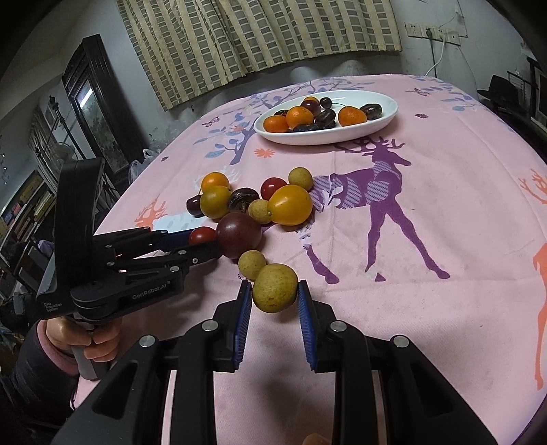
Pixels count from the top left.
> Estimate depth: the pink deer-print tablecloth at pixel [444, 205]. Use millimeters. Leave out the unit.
146
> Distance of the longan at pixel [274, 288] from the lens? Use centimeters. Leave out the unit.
10.8
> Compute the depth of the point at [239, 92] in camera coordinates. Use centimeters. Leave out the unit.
101.2
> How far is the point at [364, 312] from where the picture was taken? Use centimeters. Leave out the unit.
12.1
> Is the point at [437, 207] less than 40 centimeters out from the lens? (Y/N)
Y
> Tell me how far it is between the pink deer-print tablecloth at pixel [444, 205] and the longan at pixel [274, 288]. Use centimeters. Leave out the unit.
16.9
